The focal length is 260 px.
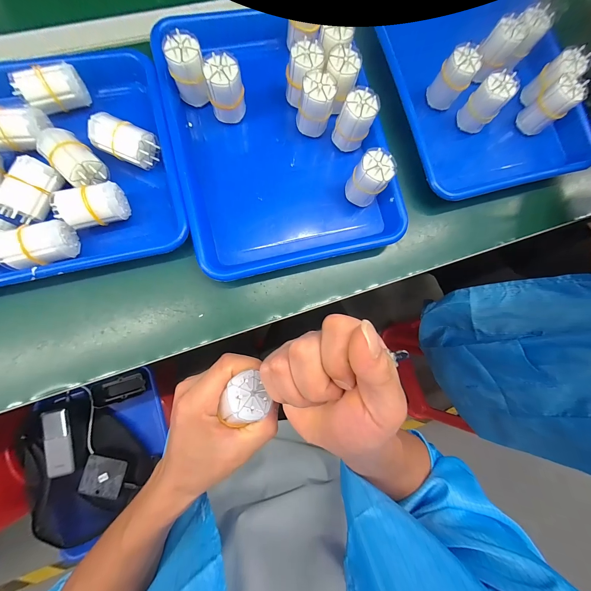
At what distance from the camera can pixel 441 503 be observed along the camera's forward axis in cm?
26.3

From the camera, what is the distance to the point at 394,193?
313 millimetres

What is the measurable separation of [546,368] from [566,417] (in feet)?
0.27

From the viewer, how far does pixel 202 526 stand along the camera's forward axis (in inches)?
10.55

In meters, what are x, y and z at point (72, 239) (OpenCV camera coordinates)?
(-0.240, -0.060, 0.281)

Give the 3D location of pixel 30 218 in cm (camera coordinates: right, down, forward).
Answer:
(-28.0, -8.2, 27.6)

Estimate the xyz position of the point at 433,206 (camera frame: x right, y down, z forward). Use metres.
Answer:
(0.186, -0.119, 0.351)

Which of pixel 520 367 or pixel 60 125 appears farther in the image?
pixel 520 367

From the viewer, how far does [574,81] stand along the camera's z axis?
1.035 ft

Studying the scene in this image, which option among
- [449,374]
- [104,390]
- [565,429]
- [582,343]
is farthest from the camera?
[449,374]

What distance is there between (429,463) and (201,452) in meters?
0.26

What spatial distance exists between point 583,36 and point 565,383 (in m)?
0.53

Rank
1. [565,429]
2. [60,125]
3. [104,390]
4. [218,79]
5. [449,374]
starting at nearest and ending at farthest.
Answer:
[218,79] < [60,125] < [565,429] < [104,390] < [449,374]

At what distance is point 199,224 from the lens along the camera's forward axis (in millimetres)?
293

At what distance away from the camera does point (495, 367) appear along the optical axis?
535mm

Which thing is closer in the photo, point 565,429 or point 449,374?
point 565,429

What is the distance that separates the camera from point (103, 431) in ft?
1.90

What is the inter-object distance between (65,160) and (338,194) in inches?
11.97

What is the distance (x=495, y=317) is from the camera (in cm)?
53.6

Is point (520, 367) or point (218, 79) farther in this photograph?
point (520, 367)

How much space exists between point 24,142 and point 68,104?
6.6cm

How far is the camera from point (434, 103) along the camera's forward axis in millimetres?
359

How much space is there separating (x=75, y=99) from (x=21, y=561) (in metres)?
1.50
